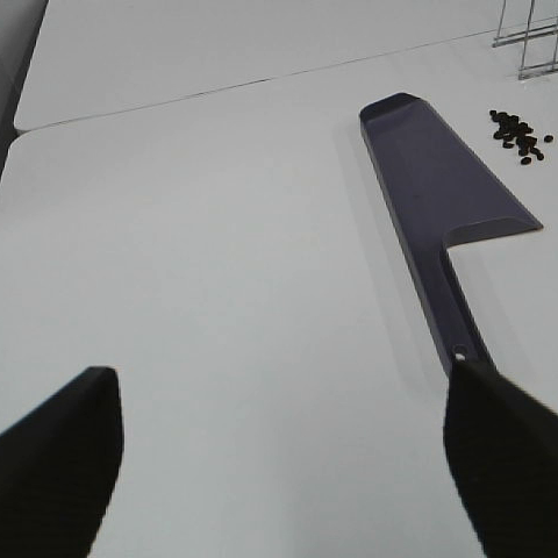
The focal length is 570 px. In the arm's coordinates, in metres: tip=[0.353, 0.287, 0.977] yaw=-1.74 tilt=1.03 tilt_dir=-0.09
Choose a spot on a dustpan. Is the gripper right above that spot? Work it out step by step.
Dustpan: at (438, 192)
Spot straight below the gripper: below the picture
Offset right in the picture ≈ 0.119 m
Offset up in the picture ≈ 0.322 m
Picture right, in the arm's axes = (cos(yaw), sin(yaw)) = (cos(-1.74), sin(-1.74)) = (-0.168, -0.986)
Picture up, in the arm's axes = (-sin(yaw), cos(yaw)) = (0.986, -0.168)
Move = offset right · picture right + offset up · picture up = 0.119 · (-0.168, -0.986) + 0.322 · (0.986, -0.168) = (0.297, -0.171) m
New position = tip + move = (0.353, 0.287) + (0.297, -0.171) = (0.650, 0.116) m
Length of the move = √(0.297² + (-0.171)²) = 0.343 m
Lined up (within 0.02 m)? 0.343 ≥ 0.02, so no
